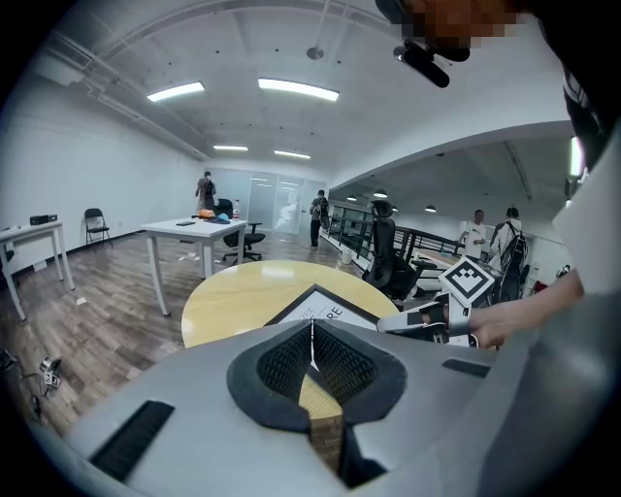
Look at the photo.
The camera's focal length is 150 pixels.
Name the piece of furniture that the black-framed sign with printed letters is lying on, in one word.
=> Table
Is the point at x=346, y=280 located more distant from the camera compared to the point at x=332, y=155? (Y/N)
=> N
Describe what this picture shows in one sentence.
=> A fisheye view over a gripper's dark jaws shows a large white-walled room with a wooden floor, tables, chairs and several people standing in the background.
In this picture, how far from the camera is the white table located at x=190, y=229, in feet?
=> 2.6ft
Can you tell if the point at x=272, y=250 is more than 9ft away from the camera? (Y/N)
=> Y
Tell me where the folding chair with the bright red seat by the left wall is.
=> The folding chair there is black, not red.
